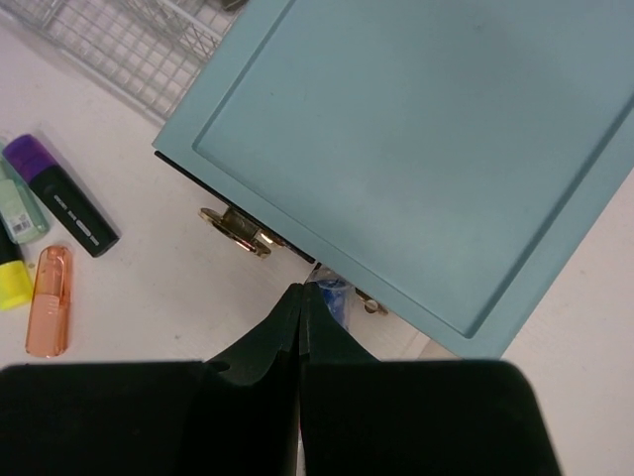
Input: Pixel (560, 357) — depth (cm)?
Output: Relative to the camera, pixel (560, 357) sits at a depth of 29.9 cm.
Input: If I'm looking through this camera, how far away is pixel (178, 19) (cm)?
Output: In camera coordinates, pixel (178, 19) has a depth of 30.0 cm.
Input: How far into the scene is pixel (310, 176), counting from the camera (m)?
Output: The distance between the lens and pixel (310, 176) is 0.155 m.
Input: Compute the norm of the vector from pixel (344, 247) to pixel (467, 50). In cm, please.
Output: The distance of pixel (344, 247) from pixel (467, 50) is about 9.2 cm.
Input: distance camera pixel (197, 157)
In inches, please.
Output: Relative to the camera, pixel (197, 157) sits at a depth of 6.1 in.
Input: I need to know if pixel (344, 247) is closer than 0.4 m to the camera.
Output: Yes.
